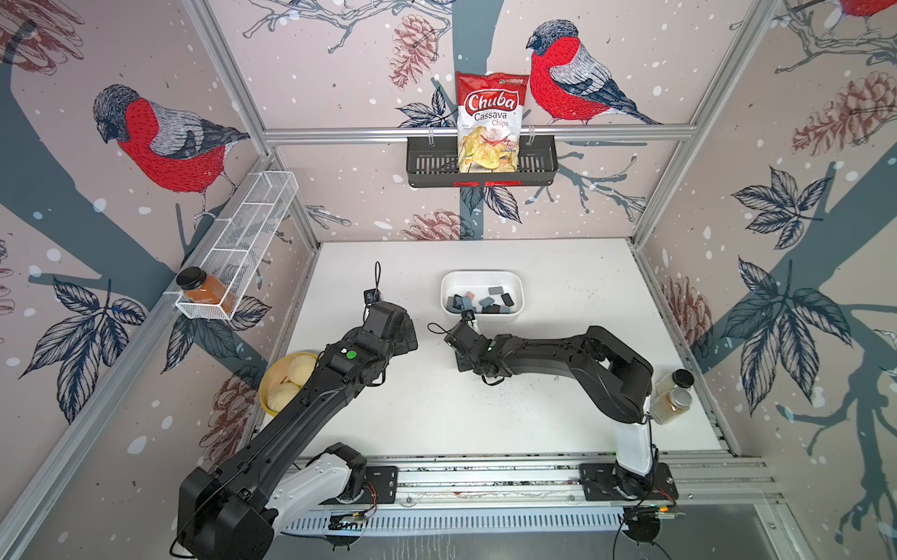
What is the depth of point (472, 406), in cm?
86.3
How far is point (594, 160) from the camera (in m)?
1.061
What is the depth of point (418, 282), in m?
1.131
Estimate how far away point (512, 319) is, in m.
1.006
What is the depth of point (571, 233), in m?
1.261
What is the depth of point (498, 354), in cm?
67.2
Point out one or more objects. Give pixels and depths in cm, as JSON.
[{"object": "Chuba cassava chips bag", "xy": [489, 134], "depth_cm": 86.7}]
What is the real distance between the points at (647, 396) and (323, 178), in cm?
104.4
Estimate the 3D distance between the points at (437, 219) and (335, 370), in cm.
78.0
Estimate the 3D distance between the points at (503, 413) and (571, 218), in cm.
72.9
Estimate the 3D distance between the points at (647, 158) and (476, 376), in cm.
84.0
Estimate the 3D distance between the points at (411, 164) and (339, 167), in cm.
26.5
